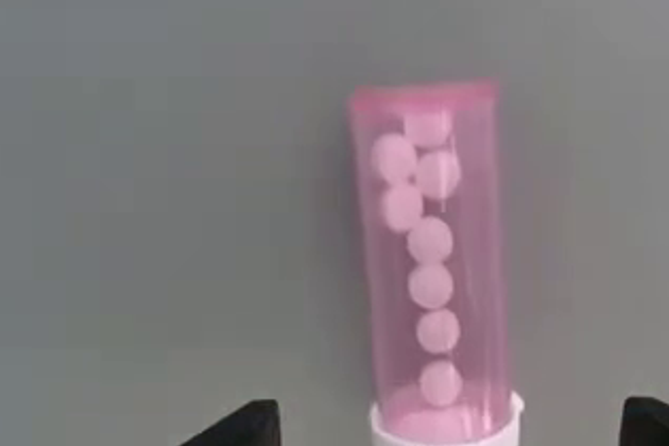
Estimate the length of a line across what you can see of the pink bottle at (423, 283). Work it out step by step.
Real span: about 2.4 cm
Endpoints: (370, 287), (502, 278)
Apparent span = sqrt((502 - 370)^2 + (287 - 278)^2) = 132 px
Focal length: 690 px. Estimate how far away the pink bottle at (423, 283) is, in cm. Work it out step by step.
Distance = focal length * real span / apparent span = 690 * 2.4 / 132 = 12.5 cm
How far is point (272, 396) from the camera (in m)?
0.135
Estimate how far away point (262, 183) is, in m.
0.120
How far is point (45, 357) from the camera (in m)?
0.127
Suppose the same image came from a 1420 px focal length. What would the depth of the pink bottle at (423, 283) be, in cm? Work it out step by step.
Distance = focal length * real span / apparent span = 1420 * 2.4 / 132 = 25.8 cm
